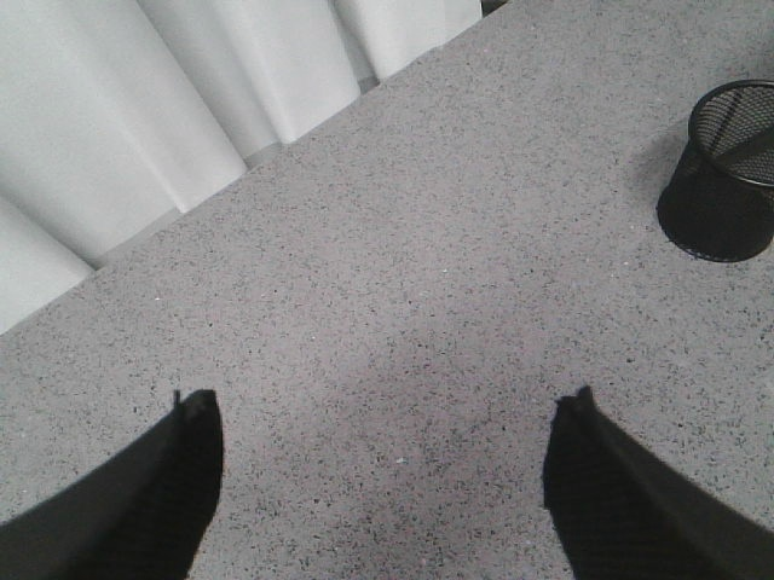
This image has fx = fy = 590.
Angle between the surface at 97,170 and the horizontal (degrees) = 90 deg
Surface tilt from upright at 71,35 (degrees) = 3 deg
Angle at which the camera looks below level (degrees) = 62 deg
